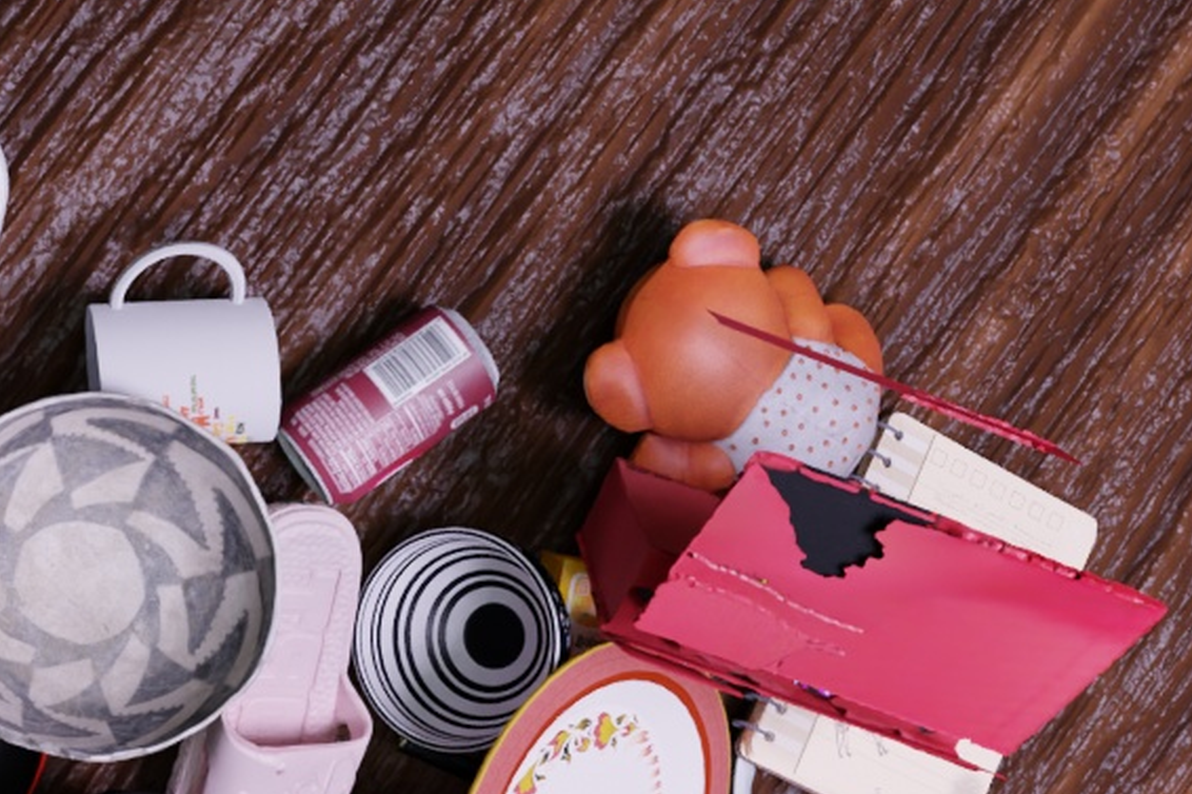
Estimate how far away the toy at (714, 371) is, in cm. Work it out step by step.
Endpoints: (628, 297), (857, 468)
Actual size ≈ 16.0 cm
Size in pixels = √((857 - 628)² + (468 - 297)²) = 286 px
Focal length ≈ 1930 px
Depth = focal length · actual size / size in pixels = 1930 · 16.0 / 286 = 108.0 cm
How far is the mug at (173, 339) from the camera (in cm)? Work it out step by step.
Endpoints: (209, 243), (209, 434)
Actual size ≈ 9.8 cm
Size in pixels = 434 - 243 = 191 px
Depth = focal length · actual size / size in pixels = 1930 · 9.8 / 191 = 99.0 cm
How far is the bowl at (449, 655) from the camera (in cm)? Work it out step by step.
Endpoints: (462, 527), (462, 757)
Actual size ≈ 12.6 cm
Size in pixels = 757 - 527 = 230 px
Depth = focal length · actual size / size in pixels = 1930 · 12.6 / 230 = 105.7 cm
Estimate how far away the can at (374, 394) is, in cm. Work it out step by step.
Endpoints: (300, 473), (482, 338)
Actual size ≈ 12.2 cm
Size in pixels = √((482 - 300)² + (473 - 338)²) = 227 px
Depth = focal length · actual size / size in pixels = 1930 · 12.2 / 227 = 103.7 cm
